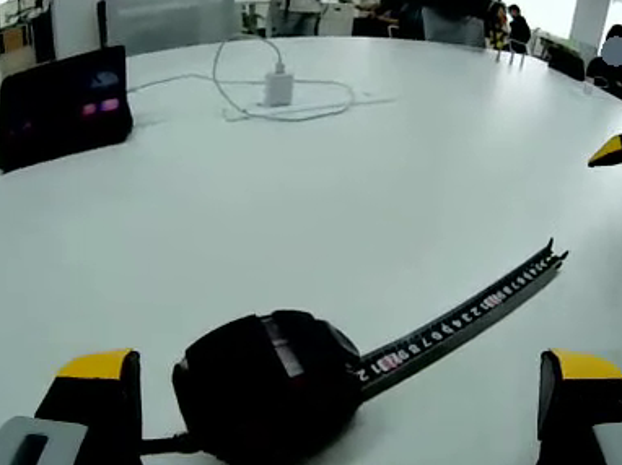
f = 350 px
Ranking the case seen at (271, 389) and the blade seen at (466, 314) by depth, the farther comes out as the blade.
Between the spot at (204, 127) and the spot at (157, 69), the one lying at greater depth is the spot at (157, 69).
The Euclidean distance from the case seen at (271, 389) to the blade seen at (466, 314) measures 0.173 m.
